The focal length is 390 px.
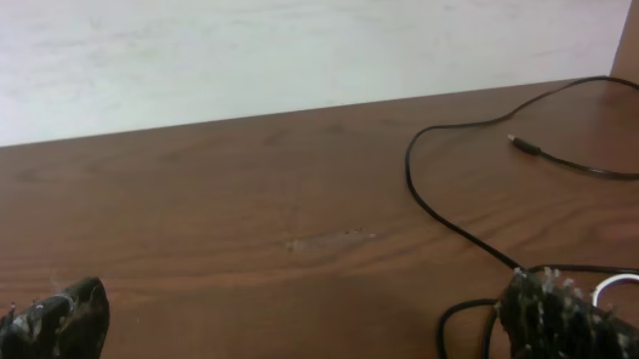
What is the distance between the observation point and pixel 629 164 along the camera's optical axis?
1.450 feet

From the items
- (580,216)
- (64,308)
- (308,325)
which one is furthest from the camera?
(580,216)

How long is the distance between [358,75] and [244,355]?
1.461ft

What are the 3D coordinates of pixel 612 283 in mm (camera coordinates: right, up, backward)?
(222, -78, -309)

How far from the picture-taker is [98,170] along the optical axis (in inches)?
19.82

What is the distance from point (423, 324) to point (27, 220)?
42.5cm

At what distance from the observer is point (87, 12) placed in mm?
494

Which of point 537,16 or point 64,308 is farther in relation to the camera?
point 537,16

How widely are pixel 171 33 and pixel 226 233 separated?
1.018 ft

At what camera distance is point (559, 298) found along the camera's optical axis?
0.268 feet

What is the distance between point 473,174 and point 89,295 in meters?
0.426

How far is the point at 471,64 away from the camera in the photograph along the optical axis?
24.36 inches

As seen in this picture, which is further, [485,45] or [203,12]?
[485,45]

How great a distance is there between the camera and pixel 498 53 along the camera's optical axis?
2.020ft

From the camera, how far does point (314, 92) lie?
60.4cm

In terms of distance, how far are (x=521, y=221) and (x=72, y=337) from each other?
0.381m

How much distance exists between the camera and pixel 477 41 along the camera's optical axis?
60.0 cm

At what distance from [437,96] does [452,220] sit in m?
0.313

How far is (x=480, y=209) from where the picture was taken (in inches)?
15.44

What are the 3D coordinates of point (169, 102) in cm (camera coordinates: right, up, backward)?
(-22.6, 11.5, -57.6)

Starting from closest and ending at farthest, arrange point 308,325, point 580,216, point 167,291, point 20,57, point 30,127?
1. point 308,325
2. point 167,291
3. point 580,216
4. point 20,57
5. point 30,127

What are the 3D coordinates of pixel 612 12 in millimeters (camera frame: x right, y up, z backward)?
(440, 251, -607)

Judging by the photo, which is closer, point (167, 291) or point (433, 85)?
point (167, 291)
